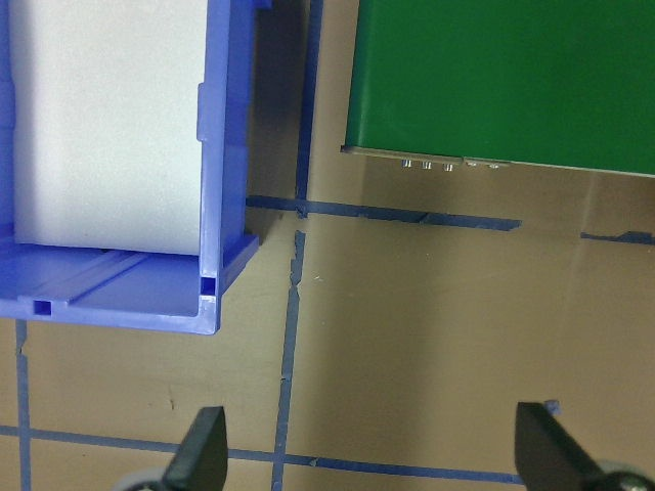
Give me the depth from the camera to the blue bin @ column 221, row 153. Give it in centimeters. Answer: approximately 25 centimeters
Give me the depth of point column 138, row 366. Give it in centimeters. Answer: approximately 43 centimeters
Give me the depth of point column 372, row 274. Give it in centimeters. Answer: approximately 40 centimeters
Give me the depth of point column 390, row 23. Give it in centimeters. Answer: approximately 30 centimeters
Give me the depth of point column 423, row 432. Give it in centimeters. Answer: approximately 43 centimeters
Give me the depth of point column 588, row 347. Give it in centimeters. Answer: approximately 41 centimeters
